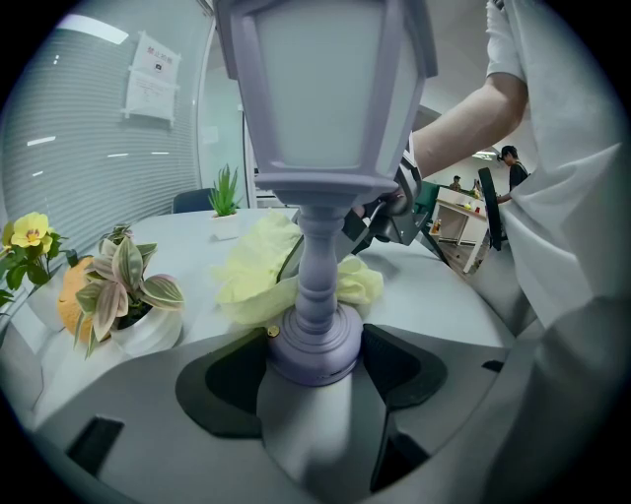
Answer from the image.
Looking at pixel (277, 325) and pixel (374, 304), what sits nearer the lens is pixel (277, 325).
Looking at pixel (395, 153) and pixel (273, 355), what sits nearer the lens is pixel (395, 153).
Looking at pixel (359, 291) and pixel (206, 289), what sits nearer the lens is pixel (359, 291).
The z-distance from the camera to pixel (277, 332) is 9.3 centimeters.
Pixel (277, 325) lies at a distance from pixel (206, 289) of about 11.2 centimeters.
